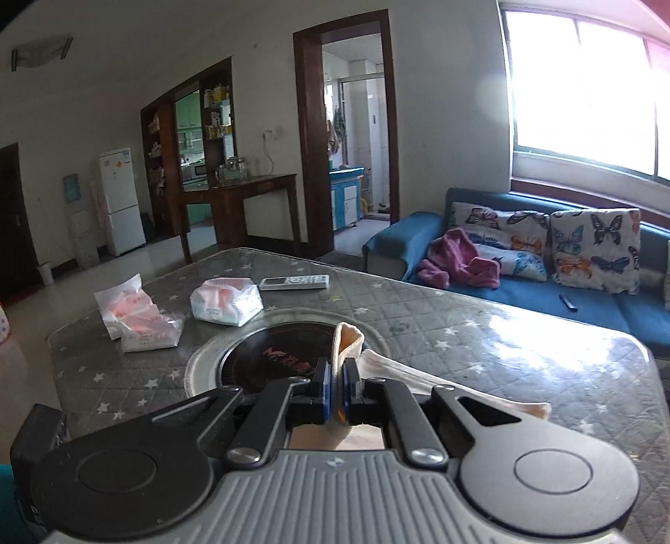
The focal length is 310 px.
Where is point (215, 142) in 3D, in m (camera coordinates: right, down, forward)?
(-1.379, -1.685, 3.073)

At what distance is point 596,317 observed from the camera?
3.372 feet

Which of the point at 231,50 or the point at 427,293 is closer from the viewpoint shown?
the point at 427,293

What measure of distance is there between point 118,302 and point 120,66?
4.43m

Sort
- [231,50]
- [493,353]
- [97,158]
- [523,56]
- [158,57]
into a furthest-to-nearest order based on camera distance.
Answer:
[97,158]
[158,57]
[231,50]
[523,56]
[493,353]

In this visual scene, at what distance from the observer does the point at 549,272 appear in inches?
56.28

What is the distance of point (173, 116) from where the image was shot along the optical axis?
3.34 metres

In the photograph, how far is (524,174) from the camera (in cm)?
201.9

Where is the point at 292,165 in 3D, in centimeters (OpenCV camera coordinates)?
(-37.0, -107.3, 249.5)

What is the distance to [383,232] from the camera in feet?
4.83

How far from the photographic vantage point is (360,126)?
3972 mm

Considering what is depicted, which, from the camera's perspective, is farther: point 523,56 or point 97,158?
point 97,158

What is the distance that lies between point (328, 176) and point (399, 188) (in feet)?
2.67

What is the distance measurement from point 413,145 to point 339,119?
2239mm

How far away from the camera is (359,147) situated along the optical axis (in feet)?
13.53

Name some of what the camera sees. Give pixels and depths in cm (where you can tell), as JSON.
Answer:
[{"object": "cream cuff", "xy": [347, 339]}, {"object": "remote control", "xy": [293, 282], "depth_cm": 68.5}]

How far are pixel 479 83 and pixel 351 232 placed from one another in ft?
7.37

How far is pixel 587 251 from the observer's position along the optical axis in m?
1.29
